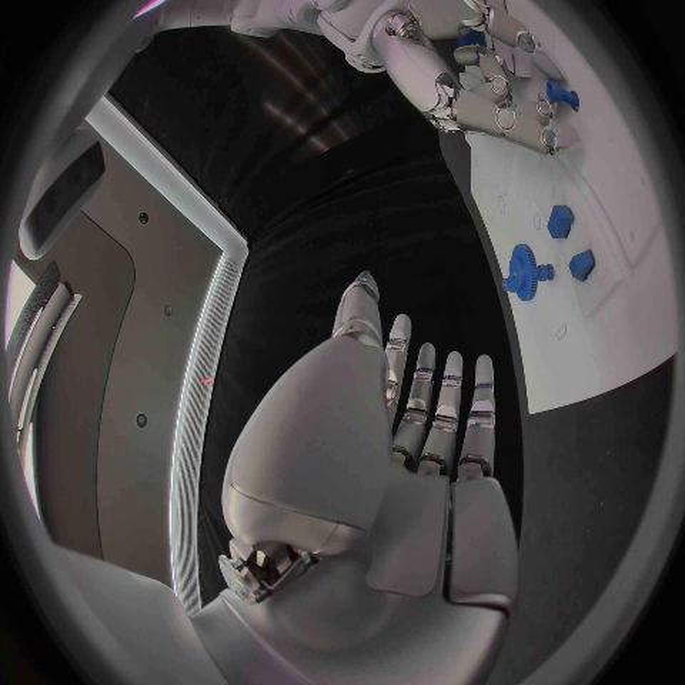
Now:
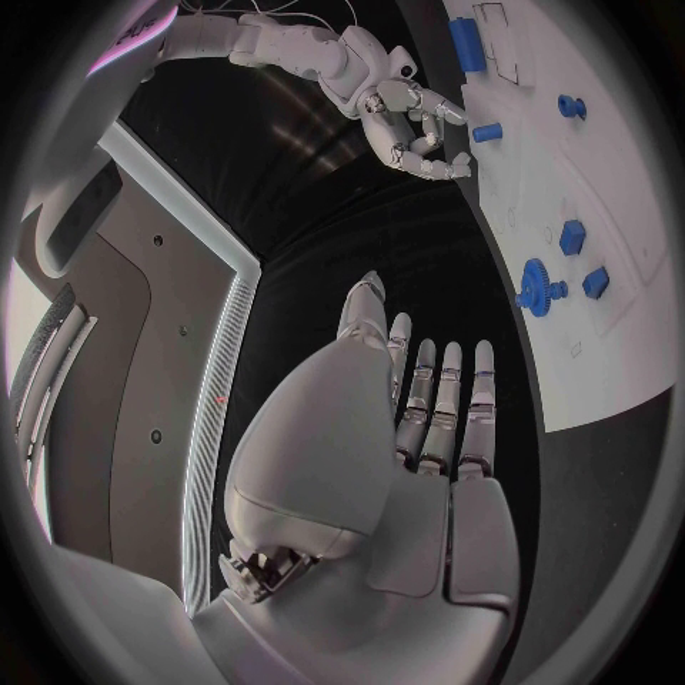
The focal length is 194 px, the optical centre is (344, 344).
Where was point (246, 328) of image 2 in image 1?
[232, 309]
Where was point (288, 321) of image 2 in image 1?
[275, 301]
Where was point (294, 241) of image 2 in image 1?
[283, 221]
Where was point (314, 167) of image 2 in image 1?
[305, 146]
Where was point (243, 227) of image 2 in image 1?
[231, 205]
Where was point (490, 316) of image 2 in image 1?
[476, 303]
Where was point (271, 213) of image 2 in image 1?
[260, 191]
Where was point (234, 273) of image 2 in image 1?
[220, 252]
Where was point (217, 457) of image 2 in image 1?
[203, 440]
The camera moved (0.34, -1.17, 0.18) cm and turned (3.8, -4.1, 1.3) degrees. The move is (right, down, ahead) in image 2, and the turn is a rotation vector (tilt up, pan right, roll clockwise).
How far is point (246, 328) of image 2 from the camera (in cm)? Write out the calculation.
Same point in image 1: (232, 309)
Lens distortion: too large to triangulate
Depth by eye ≈ 157.1 cm
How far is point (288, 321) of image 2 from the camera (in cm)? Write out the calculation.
Same point in image 1: (275, 301)
Lens distortion: too large to triangulate
Depth by eye ≈ 120.9 cm
